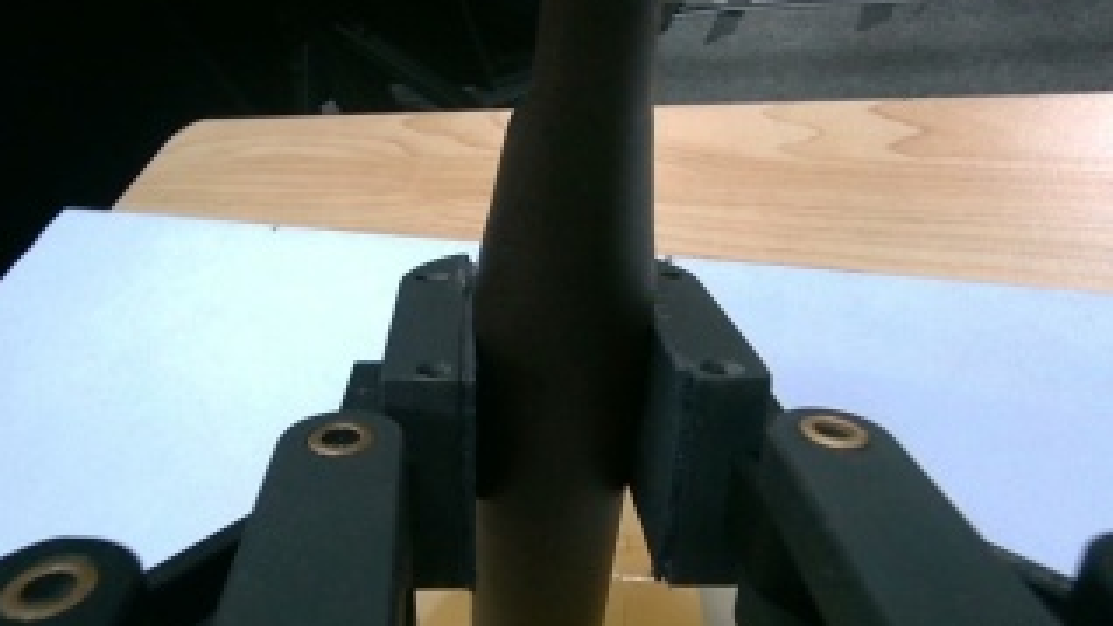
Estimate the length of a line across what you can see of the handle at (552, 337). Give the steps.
Actual size: about 2.0 cm
Edge pixels: (478, 334), (649, 343)
Apparent size = sqrt((649 - 478)^2 + (343 - 334)^2) = 171 px
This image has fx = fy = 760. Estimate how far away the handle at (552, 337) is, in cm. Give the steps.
Depth = focal length * actual size / apparent size = 760 * 2.0 / 171 = 8.9 cm
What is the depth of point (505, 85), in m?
1.453
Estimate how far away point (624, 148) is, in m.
0.080
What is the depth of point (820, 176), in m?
0.285
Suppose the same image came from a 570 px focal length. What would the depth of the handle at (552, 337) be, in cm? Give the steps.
Depth = focal length * actual size / apparent size = 570 * 2.0 / 171 = 6.7 cm
